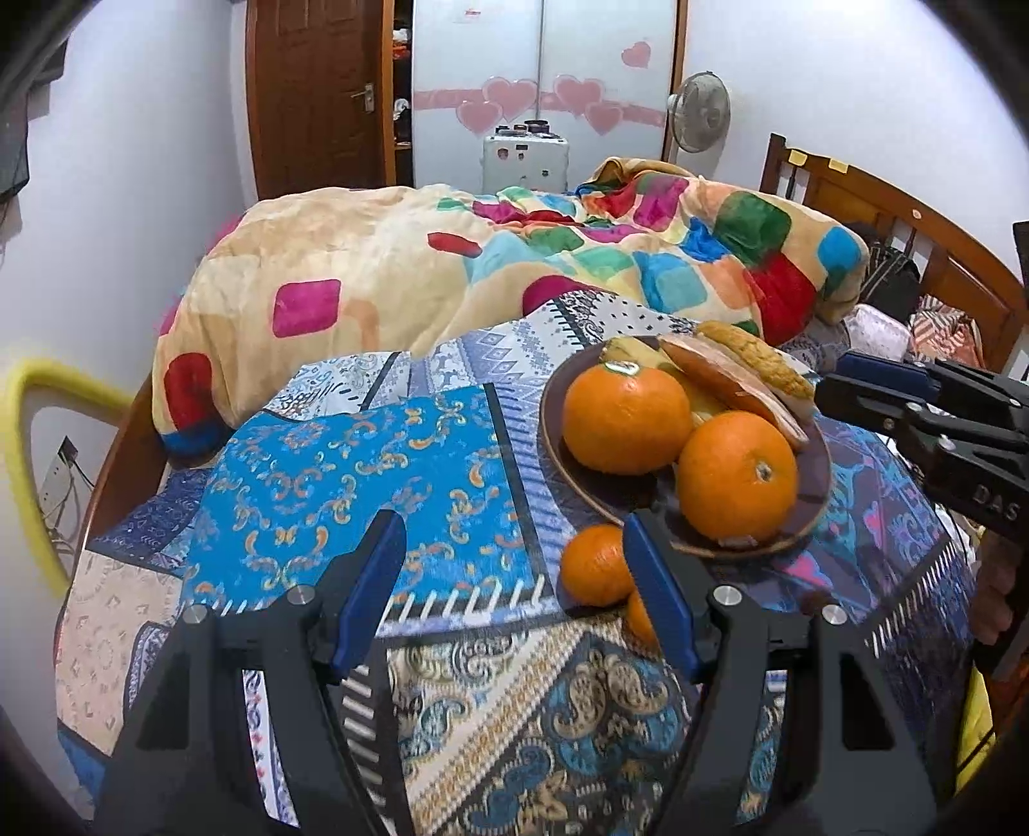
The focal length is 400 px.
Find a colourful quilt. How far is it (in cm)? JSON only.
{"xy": [323, 274], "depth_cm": 45.2}
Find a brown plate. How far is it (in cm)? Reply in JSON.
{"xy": [616, 498], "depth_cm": 19.0}
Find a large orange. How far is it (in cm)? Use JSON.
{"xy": [627, 422], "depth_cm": 16.9}
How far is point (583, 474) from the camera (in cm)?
19.8
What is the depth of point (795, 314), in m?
0.519
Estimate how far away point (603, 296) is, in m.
0.421
